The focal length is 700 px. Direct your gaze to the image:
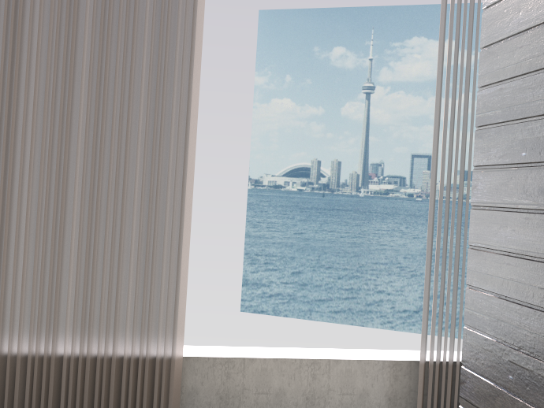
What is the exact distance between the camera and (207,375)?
264 centimetres

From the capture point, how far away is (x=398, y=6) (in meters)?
31.5

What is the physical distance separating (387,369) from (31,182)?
151 cm

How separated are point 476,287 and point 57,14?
5.54 ft

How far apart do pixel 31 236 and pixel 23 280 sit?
152 mm

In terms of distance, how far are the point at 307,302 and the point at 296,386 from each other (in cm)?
3048

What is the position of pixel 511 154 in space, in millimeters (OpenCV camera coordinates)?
(686, -141, 1998)

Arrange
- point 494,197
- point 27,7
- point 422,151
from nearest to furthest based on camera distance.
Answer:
1. point 494,197
2. point 27,7
3. point 422,151

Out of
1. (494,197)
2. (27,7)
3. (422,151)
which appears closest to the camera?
(494,197)

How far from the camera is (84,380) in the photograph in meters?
2.51

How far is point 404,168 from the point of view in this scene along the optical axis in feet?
103

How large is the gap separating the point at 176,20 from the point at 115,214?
74 cm

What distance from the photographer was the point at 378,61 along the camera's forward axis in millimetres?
31824

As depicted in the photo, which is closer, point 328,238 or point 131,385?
point 131,385

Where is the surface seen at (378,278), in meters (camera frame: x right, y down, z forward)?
(4.81, 3.37, 31.74)

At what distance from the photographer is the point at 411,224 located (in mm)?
31264

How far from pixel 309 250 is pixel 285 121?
6209 millimetres

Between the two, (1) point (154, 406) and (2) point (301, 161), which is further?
(2) point (301, 161)

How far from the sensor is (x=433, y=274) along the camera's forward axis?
1217 inches

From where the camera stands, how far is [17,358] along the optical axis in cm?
244

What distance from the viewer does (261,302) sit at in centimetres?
3366

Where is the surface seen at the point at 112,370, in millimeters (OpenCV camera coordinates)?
(-567, 592, 2500)
